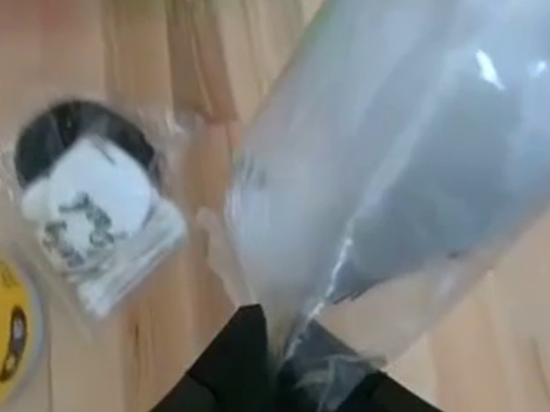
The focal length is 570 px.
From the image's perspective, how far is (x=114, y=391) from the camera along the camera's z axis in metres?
0.32

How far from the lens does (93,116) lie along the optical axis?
34.9 cm

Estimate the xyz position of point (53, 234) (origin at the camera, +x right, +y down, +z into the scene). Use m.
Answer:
(-0.126, 0.016, 0.312)

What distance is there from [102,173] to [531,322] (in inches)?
9.84

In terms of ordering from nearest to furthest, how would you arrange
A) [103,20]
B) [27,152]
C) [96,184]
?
[96,184] < [27,152] < [103,20]

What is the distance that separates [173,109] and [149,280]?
0.358 ft

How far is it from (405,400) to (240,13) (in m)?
0.34

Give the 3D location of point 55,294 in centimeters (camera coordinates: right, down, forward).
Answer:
(-13.5, 5.4, 33.4)

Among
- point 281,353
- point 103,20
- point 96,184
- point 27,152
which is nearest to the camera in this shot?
point 281,353

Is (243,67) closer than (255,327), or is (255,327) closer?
(255,327)

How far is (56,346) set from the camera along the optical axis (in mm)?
327

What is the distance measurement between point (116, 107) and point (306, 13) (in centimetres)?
13.5

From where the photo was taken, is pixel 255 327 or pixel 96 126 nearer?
pixel 255 327

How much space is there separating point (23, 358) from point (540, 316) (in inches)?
11.24

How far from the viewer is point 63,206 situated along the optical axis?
1.020 ft

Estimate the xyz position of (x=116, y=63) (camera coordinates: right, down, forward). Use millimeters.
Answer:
(-105, -93, 367)

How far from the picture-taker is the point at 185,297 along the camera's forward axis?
0.33 m

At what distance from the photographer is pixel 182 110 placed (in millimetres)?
358

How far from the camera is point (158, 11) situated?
374mm

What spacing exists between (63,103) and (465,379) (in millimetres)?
290

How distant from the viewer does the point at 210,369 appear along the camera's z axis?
0.07 m

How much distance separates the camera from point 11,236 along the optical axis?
1.125 feet

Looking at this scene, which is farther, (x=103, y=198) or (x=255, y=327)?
(x=103, y=198)
